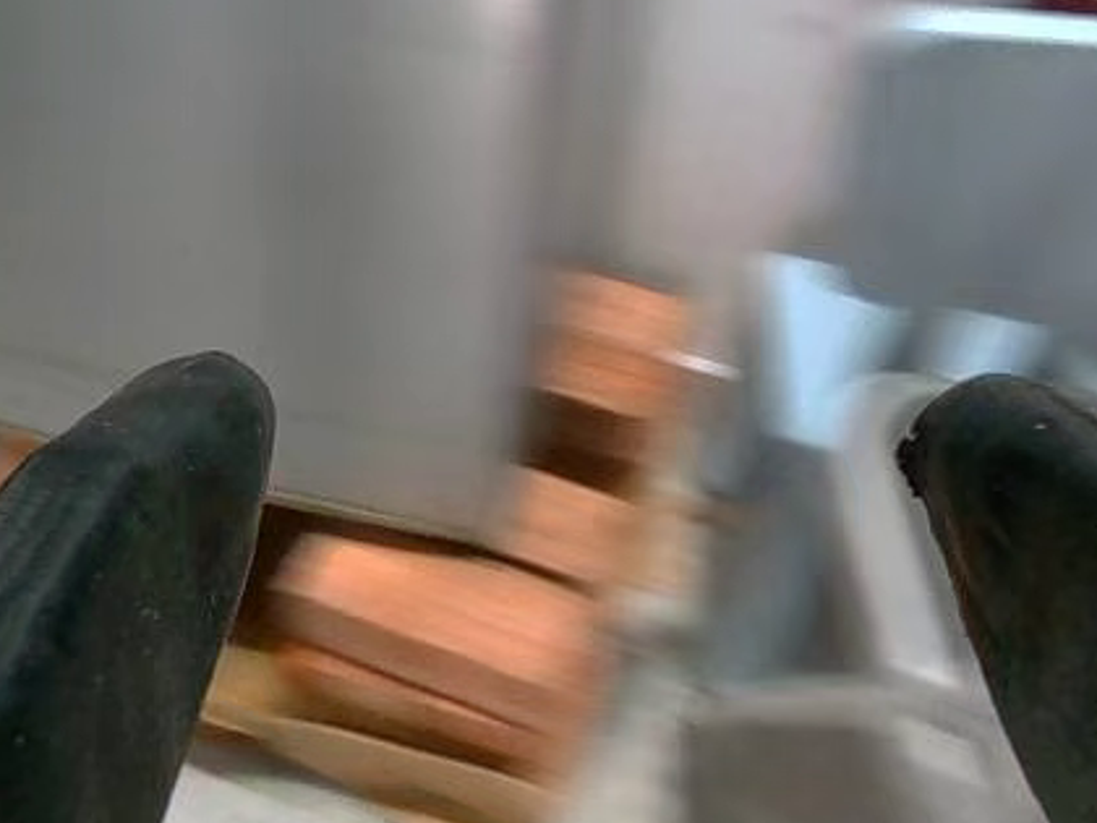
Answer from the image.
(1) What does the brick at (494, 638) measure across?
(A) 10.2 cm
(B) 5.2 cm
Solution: (A)
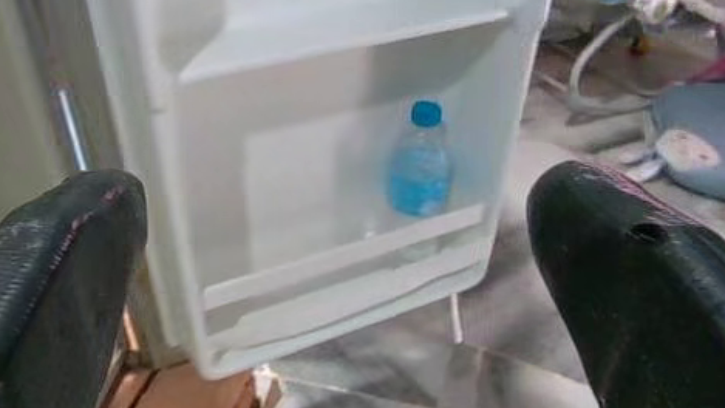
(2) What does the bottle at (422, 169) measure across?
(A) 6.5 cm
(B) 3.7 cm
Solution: (A)
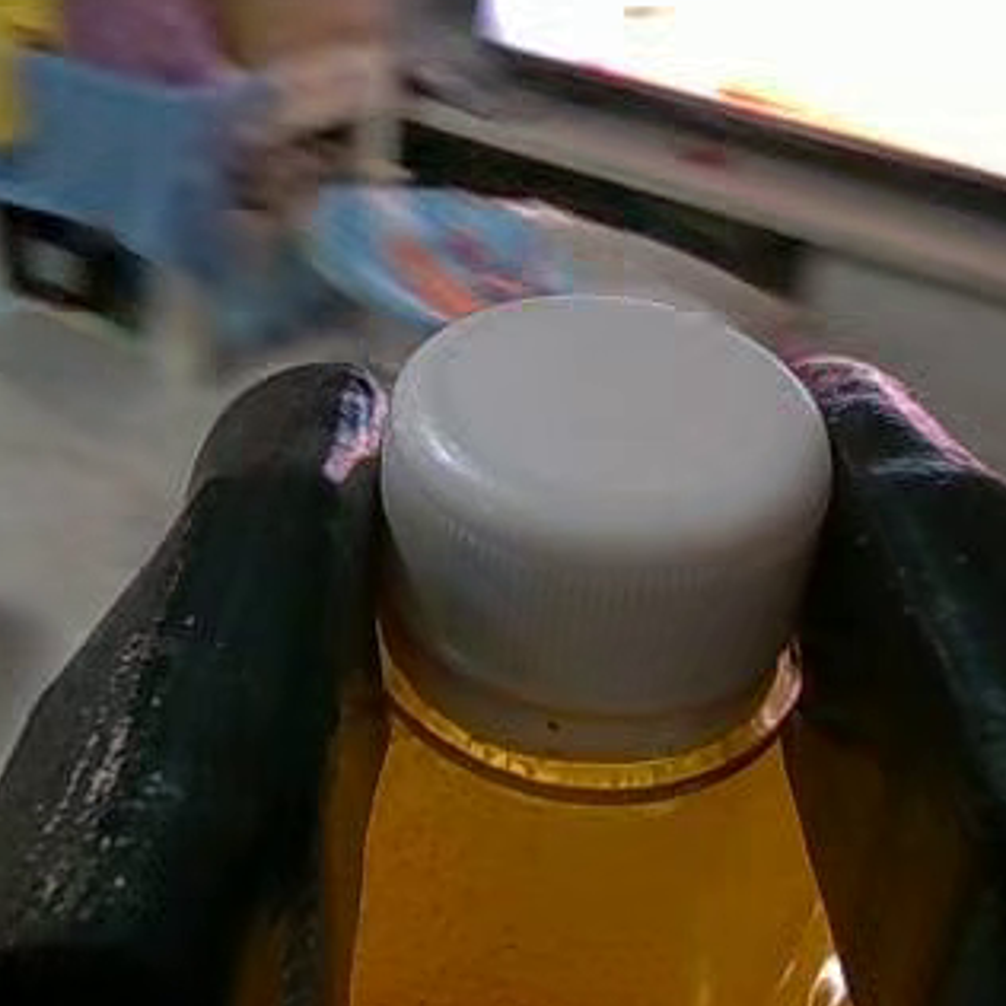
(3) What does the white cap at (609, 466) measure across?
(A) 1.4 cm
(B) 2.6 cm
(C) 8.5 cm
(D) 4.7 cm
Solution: (B)
